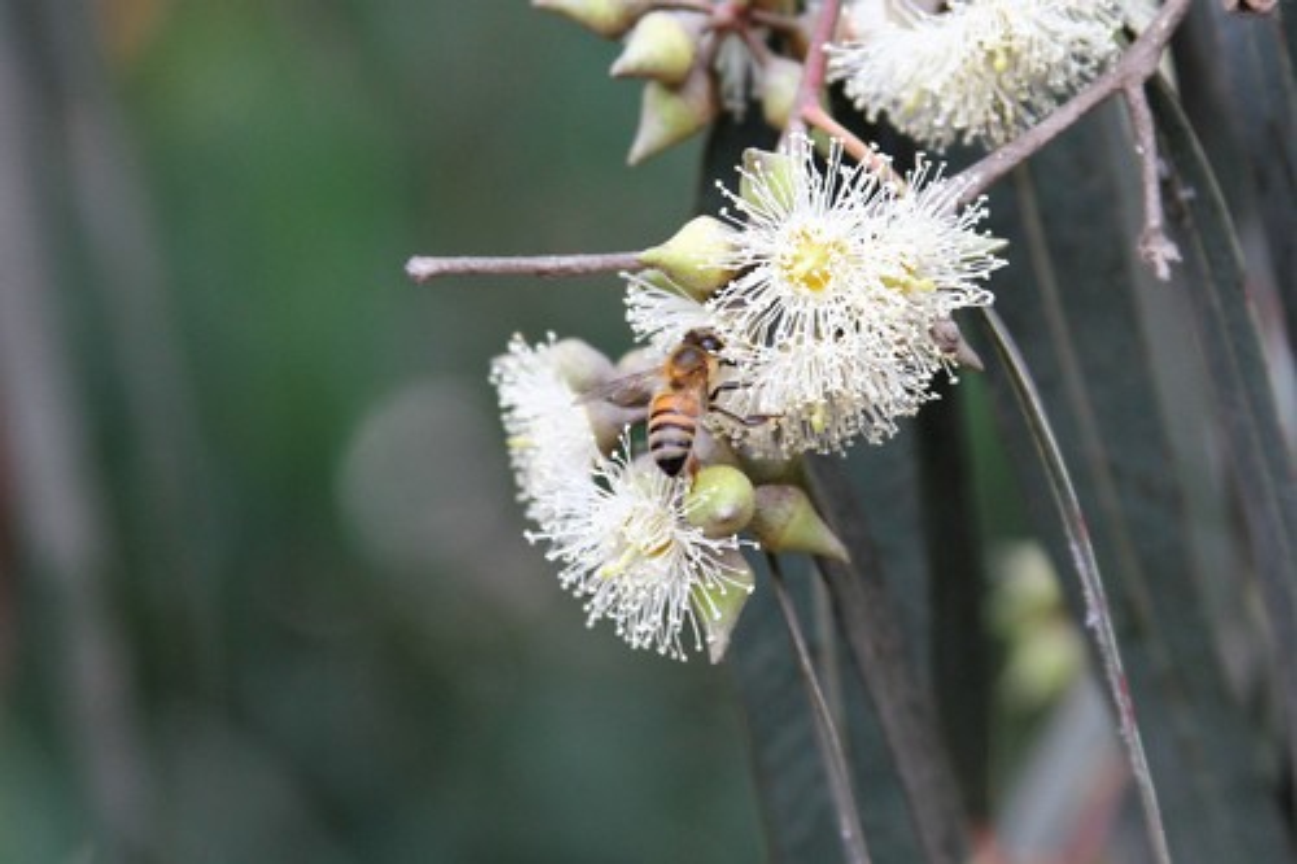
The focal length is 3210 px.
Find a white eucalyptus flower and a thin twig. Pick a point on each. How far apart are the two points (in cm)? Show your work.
White eucalyptus flower: at (841, 299), depth ≈ 26.9 cm
Thin twig: at (522, 265), depth ≈ 25.9 cm
Gap across the image ≈ 2.6 cm
Depth gap = 26.9 − 25.9 = 1.0 cm
Straight-line distance = √(gap across the image² + depth gap²) = √(2.6² + 1.0²) = 2.8 cm
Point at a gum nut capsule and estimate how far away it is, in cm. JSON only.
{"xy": [725, 603], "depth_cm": 27.5}
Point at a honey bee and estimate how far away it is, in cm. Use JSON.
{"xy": [675, 398], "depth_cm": 26.7}
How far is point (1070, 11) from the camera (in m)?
0.280
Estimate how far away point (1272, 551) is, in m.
0.298
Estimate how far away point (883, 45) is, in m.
0.283
